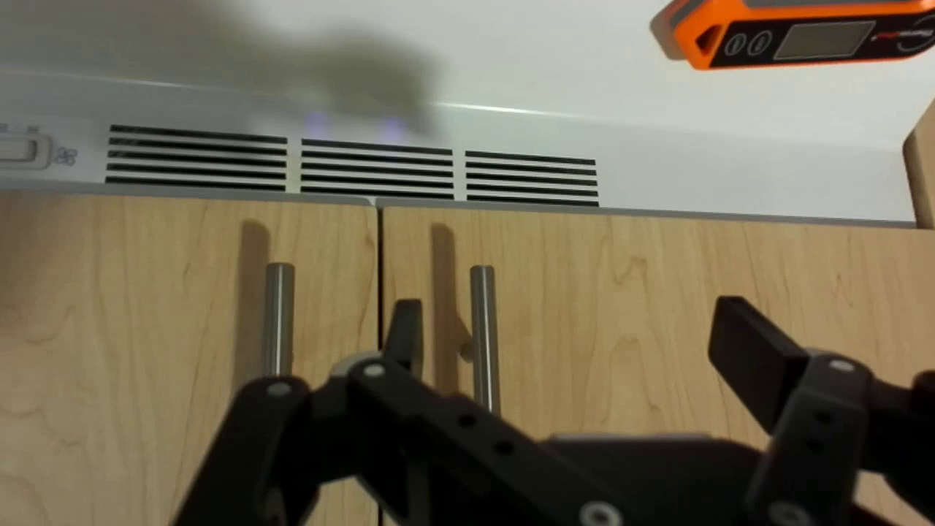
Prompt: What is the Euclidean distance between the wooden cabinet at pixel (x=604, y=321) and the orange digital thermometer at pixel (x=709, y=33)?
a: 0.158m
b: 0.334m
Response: a

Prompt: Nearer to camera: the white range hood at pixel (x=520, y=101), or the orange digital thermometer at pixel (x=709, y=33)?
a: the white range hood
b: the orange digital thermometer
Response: b

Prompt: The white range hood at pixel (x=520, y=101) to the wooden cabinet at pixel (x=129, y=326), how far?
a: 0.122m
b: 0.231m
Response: b

